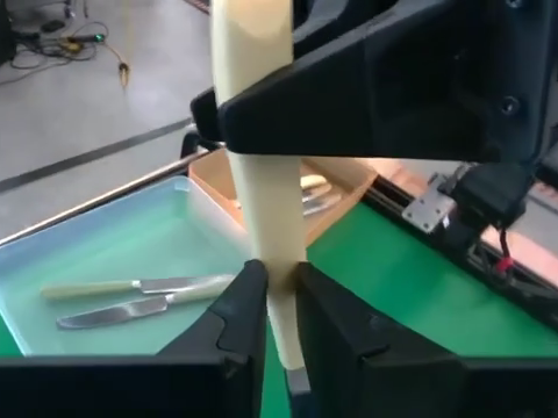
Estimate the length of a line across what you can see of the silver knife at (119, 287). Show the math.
Physical span ≈ 19.1 cm
Opposite edges: (41, 293), (212, 282)
Span in pixels = √((212 − 41)² + (293 − 282)²) = 171 px
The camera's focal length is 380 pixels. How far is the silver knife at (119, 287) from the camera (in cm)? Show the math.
Depth = focal length × physical span ÷ span in pixels = 380 × 19.1 ÷ 171 = 42.4 cm
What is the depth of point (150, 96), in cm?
246.0
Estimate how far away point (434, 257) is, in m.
0.59
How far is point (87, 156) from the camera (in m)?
1.93
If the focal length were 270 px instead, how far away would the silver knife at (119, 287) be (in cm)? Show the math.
Depth = focal length × physical span ÷ span in pixels = 270 × 19.1 ÷ 171 = 30.2 cm
